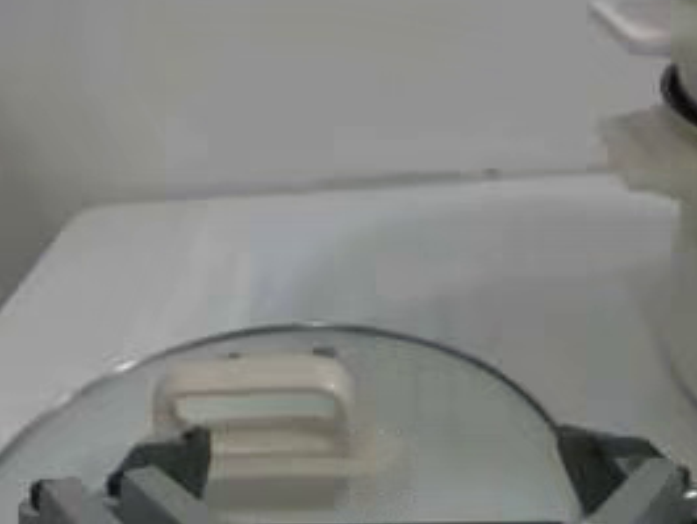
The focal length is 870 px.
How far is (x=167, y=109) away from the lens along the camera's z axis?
2.361 ft

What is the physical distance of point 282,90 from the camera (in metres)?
0.709

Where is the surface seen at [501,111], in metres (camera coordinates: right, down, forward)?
(0.124, -0.123, 0.710)

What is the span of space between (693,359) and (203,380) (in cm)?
23.3

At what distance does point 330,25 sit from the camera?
685mm

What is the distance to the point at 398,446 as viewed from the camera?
1.397 feet

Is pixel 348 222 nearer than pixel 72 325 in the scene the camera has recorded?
No

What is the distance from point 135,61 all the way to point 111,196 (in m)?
0.123

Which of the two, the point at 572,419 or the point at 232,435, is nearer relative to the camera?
the point at 232,435

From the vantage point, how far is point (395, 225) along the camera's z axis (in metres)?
0.663

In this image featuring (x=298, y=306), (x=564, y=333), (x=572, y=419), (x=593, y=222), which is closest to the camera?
(x=572, y=419)

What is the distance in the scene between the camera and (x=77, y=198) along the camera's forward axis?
75.9cm

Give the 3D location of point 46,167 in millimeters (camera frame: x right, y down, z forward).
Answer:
(-263, -82, 747)

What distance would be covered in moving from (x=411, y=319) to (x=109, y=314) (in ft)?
0.663

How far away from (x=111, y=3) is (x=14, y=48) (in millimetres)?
92

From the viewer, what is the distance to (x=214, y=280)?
23.89 inches

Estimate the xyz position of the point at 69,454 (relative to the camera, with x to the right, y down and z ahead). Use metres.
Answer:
(-0.142, 0.097, 0.439)

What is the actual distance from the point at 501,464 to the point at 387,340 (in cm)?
12.4

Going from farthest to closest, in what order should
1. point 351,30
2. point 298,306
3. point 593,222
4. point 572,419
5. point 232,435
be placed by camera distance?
point 351,30
point 593,222
point 298,306
point 572,419
point 232,435

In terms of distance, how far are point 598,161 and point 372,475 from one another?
0.416 meters

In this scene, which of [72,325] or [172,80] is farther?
[172,80]

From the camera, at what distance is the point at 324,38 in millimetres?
689

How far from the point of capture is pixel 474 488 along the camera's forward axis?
0.395m
